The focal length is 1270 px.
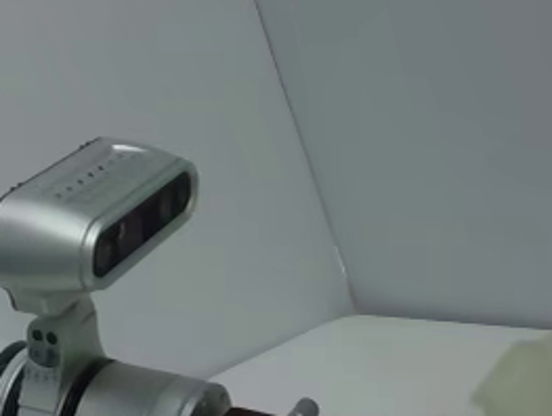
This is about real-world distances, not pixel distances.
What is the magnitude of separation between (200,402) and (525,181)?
0.407 meters

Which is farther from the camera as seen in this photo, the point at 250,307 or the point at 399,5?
the point at 250,307

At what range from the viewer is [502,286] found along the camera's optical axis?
84.8 cm

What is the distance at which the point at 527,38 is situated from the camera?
2.436 feet

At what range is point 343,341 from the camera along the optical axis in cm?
95.2

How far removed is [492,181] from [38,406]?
44.0 cm

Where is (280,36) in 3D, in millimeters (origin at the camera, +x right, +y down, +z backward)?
(3, -129, -959)

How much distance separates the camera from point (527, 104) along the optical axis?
0.763 meters

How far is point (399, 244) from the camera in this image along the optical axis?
3.046ft

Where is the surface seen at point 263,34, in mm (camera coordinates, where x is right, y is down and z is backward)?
(-10, -133, -980)

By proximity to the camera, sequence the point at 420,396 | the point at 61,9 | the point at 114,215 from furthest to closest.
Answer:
1. the point at 61,9
2. the point at 420,396
3. the point at 114,215

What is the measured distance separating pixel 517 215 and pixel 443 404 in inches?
5.26

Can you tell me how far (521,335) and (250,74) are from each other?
0.967ft

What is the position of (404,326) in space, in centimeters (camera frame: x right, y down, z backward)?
(9.3, 8.7, -93.9)

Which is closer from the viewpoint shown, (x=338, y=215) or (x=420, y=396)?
(x=420, y=396)

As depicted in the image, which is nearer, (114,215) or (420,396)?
(114,215)

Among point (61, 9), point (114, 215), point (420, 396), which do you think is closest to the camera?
point (114, 215)

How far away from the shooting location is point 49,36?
35.65 inches

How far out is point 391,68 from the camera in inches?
33.85

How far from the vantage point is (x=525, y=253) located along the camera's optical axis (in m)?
0.816

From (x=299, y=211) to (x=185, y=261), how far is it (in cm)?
10.3

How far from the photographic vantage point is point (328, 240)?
3.313 ft

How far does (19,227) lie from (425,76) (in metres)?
0.467
